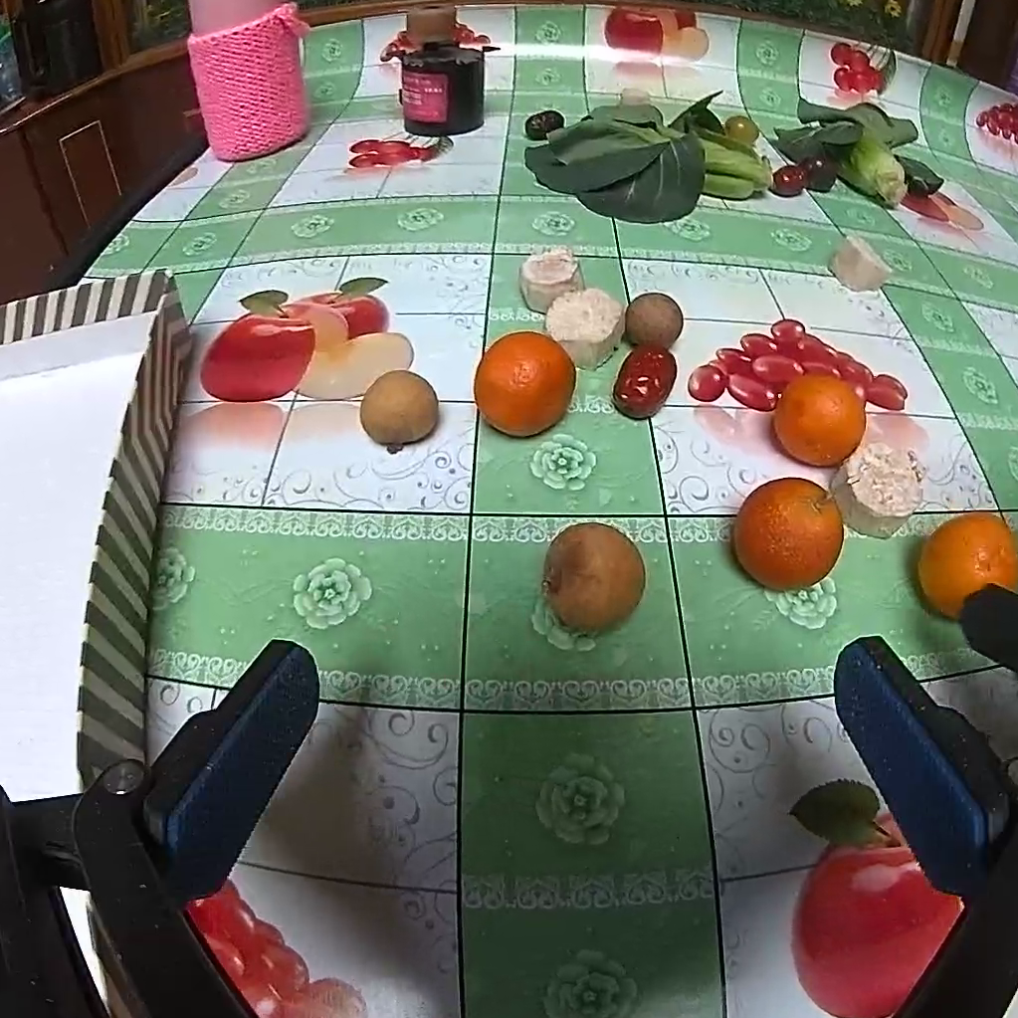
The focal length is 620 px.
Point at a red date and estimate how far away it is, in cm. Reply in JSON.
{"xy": [642, 379], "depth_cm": 19.9}
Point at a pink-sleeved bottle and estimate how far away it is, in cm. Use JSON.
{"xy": [247, 73], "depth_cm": 29.3}
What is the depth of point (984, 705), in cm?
14.5
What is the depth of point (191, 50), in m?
0.27
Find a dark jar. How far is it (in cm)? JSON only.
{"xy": [444, 82], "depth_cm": 33.2}
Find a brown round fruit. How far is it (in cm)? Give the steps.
Pixel: (594, 577)
Opposite edges: (594, 522), (594, 635)
Apparent size = 635 - 522 = 113 px
True size ≈ 2.8 cm
Distance from the camera = focal length * true size / apparent size = 620 * 2.8 / 113 = 15.4 cm
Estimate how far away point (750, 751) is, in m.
0.14
